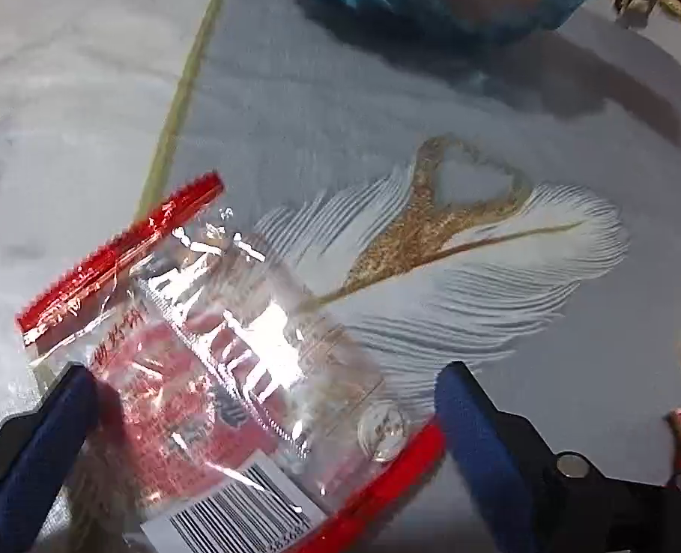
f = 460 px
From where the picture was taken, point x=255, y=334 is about 13.0cm away.
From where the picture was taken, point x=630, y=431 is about 14.0cm away.
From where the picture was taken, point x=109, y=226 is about 14.2cm away.
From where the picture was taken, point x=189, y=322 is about 12.8cm away.
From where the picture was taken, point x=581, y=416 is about 14.0cm away.
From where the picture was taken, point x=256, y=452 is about 11.3cm away.
